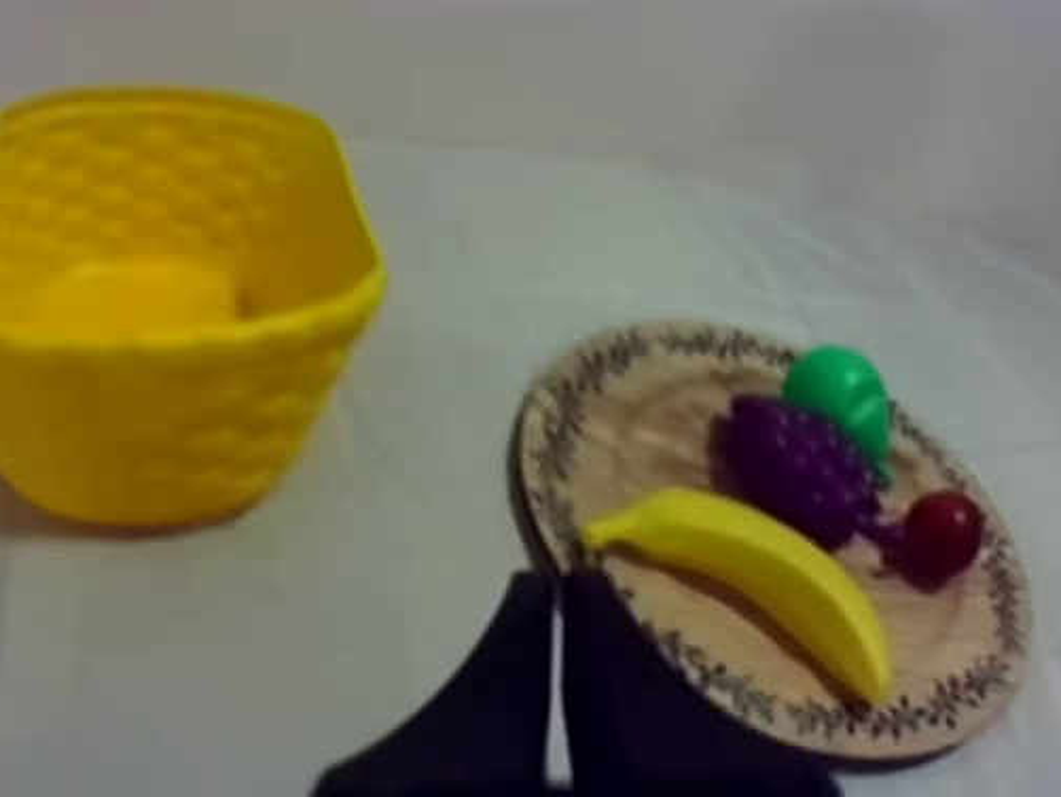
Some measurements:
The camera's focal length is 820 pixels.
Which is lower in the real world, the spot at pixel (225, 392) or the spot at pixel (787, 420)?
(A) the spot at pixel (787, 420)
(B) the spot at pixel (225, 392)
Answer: (A)
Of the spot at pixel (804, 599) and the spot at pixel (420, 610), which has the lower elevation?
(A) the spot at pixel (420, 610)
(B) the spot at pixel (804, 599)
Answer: (A)
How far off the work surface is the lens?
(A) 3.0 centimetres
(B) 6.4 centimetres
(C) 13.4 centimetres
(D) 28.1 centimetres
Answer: (D)
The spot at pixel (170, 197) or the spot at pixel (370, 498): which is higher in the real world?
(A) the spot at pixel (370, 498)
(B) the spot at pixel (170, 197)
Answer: (B)
